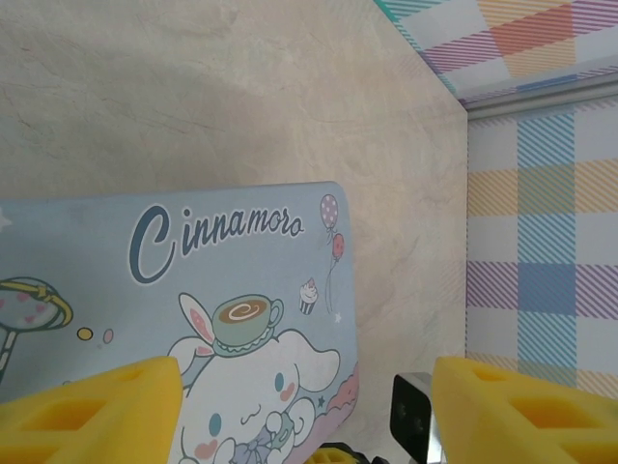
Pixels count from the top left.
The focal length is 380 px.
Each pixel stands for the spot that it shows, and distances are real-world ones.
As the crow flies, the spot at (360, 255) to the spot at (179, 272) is 269 mm.
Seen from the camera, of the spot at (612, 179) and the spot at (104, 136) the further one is the spot at (612, 179).
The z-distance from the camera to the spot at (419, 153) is 502 mm.
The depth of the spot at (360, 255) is 373 mm.
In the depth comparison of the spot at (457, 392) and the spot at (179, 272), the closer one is the spot at (457, 392).
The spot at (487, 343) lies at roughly 718 mm from the camera.
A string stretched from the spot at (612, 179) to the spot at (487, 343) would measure 354 mm.
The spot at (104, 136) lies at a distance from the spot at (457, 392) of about 178 mm.
